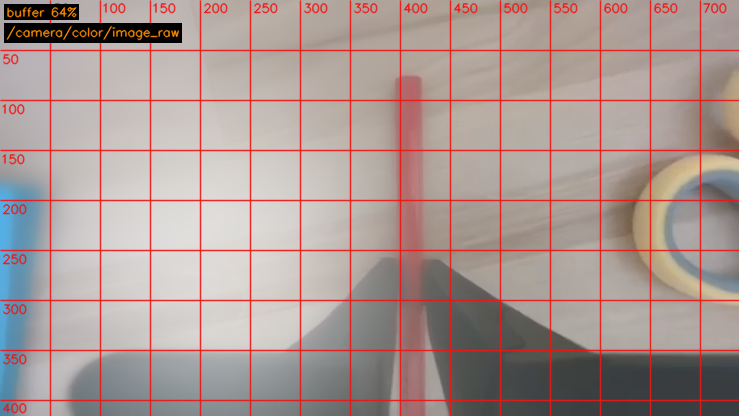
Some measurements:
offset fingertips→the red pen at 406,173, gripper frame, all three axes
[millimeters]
Left 1 mm, up 30 mm, forward 0 mm.
